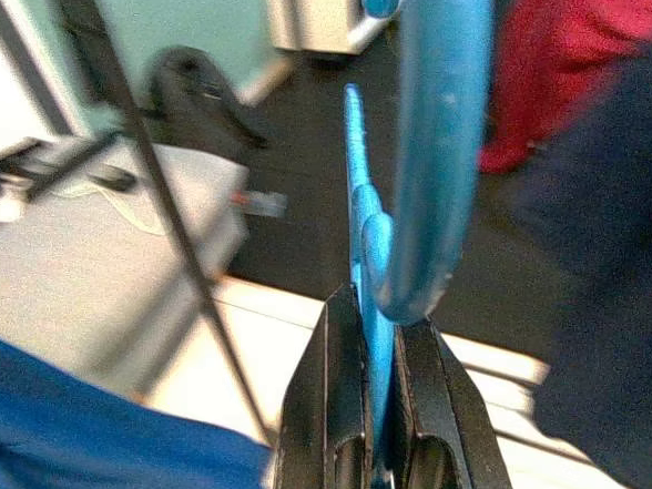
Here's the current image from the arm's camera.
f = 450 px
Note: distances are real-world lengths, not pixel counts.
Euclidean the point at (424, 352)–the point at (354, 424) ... 0.7 inches
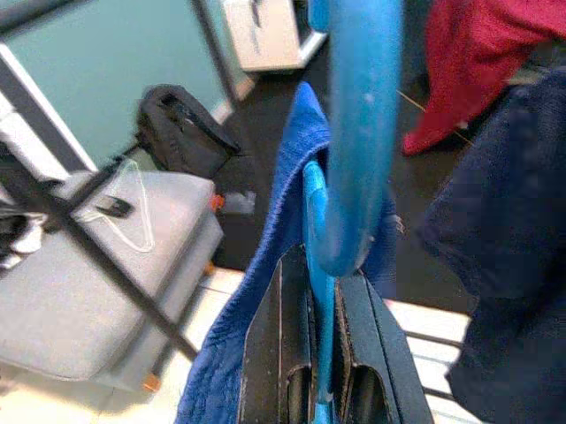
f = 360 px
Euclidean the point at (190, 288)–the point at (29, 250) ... 15.8 inches
